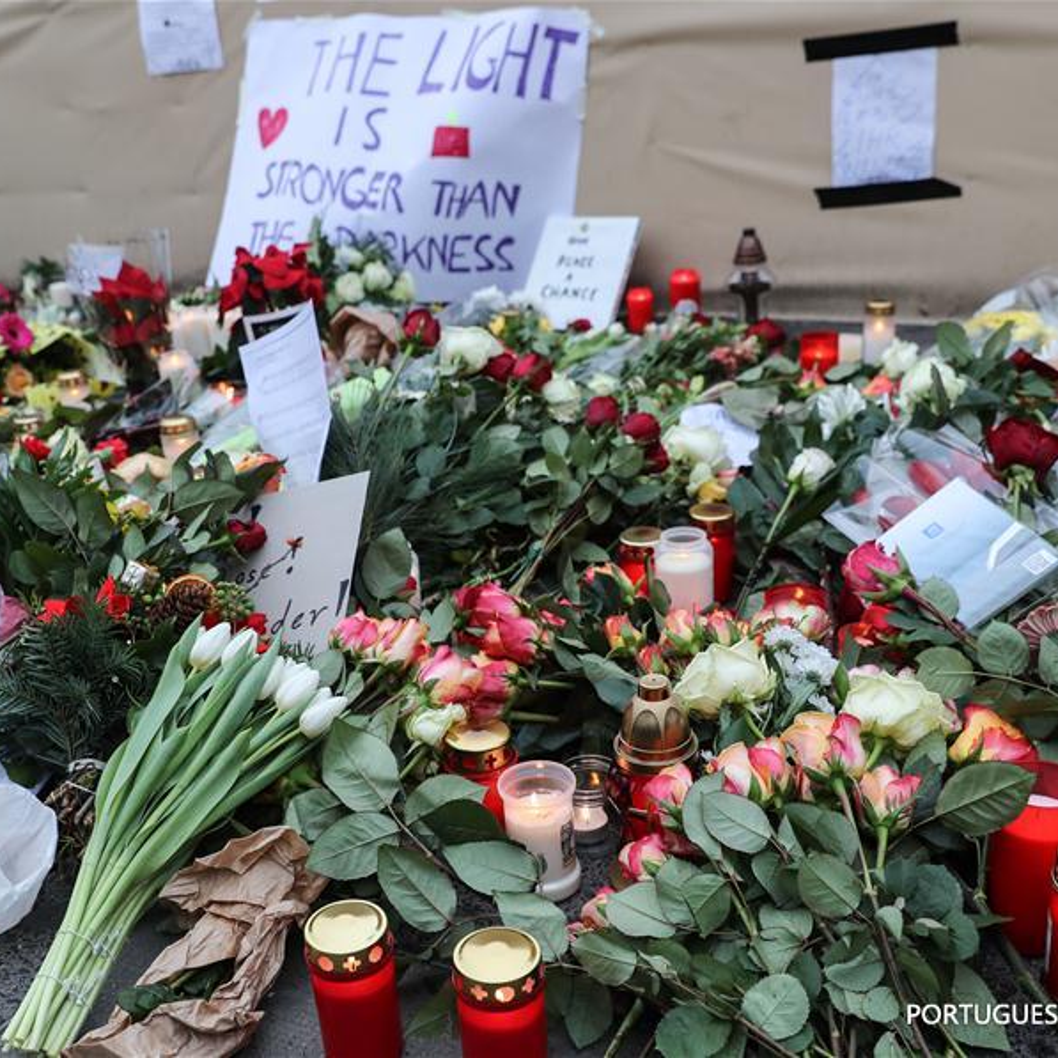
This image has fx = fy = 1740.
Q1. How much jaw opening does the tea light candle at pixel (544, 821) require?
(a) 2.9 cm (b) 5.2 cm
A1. (b) 5.2 cm

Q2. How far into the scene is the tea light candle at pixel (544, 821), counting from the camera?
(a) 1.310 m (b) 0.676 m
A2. (a) 1.310 m

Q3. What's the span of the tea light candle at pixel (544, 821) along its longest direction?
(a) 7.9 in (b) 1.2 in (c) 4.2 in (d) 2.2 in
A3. (c) 4.2 in

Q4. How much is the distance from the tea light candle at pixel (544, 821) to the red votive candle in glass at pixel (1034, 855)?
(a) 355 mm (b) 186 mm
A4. (a) 355 mm

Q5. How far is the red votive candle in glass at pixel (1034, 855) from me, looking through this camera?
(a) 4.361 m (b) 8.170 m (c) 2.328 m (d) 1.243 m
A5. (d) 1.243 m

